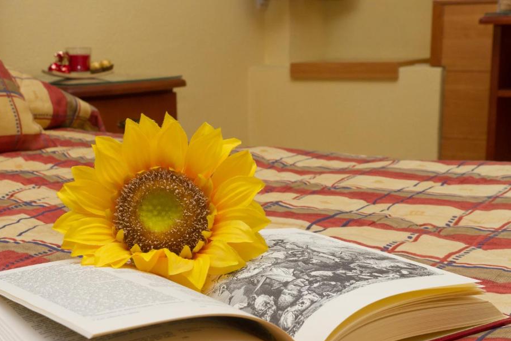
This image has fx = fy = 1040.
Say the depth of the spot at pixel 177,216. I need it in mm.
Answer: 620 millimeters
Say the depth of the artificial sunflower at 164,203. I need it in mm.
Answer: 623 millimeters
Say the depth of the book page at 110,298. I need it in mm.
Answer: 553 millimeters
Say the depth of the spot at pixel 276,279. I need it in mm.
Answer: 596 millimeters
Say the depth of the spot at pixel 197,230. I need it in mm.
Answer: 619 millimeters
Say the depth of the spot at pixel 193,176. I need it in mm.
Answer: 638 millimeters
